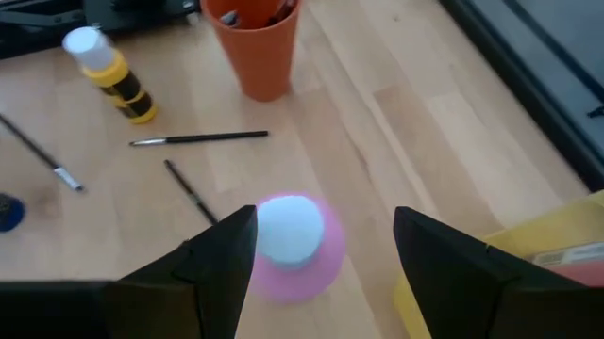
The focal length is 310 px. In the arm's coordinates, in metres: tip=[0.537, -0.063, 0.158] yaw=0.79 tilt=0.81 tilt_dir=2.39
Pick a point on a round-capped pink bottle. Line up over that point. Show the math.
Round-capped pink bottle: pixel (290, 247)
Spot straight below the gripper: (329, 223)
Gap right in the image ≈ -0.014 m
Gap up in the image ≈ -0.008 m
Image right, in the arm's axes = (cos(yaw), sin(yaw)) = (cos(0.79), sin(0.79)) = (0.704, 0.710)
Image up, in the arm's axes = (-sin(yaw), cos(yaw)) = (-0.710, 0.704)
Move = gap right * image right + gap up * image up = -0.014 * (0.704, 0.710) + (-0.008) * (-0.710, 0.704) = (-0.004, -0.016) m
Goal = tip + move = (0.537, -0.063) + (-0.004, -0.016) = (0.533, -0.079) m
Length of the move = sqrt((-0.004)^2 + (-0.016)^2) = 0.016 m
Lined up to begin with (within 0.02 m)? 0.016 < 0.02, so yes
